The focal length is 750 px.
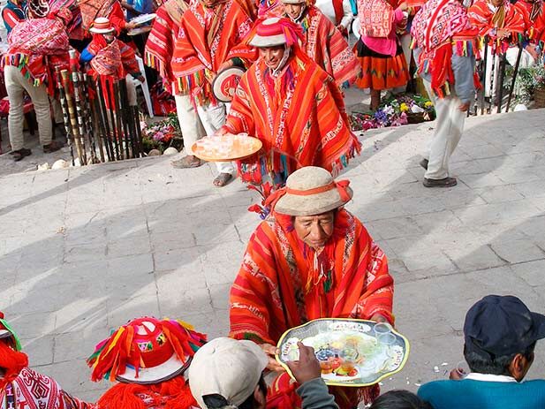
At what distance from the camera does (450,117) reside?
6786 millimetres

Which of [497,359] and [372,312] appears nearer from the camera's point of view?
[497,359]

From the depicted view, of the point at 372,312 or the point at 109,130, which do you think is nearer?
the point at 372,312

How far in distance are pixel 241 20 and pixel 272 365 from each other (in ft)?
15.6

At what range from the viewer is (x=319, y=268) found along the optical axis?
11.2 feet

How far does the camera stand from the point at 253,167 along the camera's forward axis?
5.07 metres

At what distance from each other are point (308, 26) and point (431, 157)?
1629 mm

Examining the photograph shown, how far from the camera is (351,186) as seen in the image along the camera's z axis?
7136 millimetres

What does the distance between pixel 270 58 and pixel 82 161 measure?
13.0 ft

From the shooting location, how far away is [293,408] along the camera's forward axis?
2751mm

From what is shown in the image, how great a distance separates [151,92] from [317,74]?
578 cm

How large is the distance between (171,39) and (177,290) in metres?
3.21

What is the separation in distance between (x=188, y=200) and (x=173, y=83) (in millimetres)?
1392

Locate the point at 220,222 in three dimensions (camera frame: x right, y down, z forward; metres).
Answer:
(-0.46, 0.16, 6.60)

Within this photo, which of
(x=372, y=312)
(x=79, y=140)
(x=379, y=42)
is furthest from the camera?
(x=379, y=42)

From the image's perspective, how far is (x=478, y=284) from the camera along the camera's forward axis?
210 inches

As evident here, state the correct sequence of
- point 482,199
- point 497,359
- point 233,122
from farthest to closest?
1. point 482,199
2. point 233,122
3. point 497,359

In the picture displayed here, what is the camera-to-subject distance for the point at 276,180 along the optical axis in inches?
208

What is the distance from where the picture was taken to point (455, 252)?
5781 millimetres

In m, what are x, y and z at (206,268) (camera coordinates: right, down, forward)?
(-0.52, 0.50, 5.84)

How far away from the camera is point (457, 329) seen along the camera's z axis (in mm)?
4819

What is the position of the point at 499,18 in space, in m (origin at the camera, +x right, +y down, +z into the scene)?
(2.52, -2.07, 8.38)

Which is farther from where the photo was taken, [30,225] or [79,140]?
[79,140]
